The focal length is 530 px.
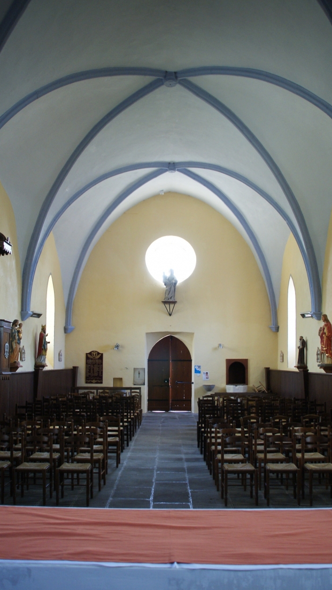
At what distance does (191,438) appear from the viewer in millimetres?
14382

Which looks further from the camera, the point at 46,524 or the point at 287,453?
the point at 287,453

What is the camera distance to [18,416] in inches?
503

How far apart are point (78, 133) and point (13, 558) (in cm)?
1365

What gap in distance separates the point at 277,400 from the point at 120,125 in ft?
30.8

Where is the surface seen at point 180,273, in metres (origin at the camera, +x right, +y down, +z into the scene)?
(0.63, -0.93, 22.59)

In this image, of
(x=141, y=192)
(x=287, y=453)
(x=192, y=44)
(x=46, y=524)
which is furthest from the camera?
(x=141, y=192)

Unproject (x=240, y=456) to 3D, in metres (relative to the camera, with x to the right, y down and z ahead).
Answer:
(1.18, 2.55, 8.34)

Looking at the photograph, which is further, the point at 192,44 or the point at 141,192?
the point at 141,192

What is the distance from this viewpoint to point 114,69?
41.2 ft

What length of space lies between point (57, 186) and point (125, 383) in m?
9.29

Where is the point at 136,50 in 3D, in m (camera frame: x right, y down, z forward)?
(-0.67, -5.53, 12.15)

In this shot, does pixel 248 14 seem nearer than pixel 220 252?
Yes

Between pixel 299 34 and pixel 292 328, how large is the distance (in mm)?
11944

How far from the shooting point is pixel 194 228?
2245 cm

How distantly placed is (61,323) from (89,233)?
3.82 m

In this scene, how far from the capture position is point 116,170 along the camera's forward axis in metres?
18.6

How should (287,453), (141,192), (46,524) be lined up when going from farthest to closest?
(141,192)
(287,453)
(46,524)

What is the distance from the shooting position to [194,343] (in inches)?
868

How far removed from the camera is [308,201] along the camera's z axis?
15.6m

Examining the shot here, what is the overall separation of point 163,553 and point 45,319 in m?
17.0

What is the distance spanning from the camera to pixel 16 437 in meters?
8.81

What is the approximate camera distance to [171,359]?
900 inches
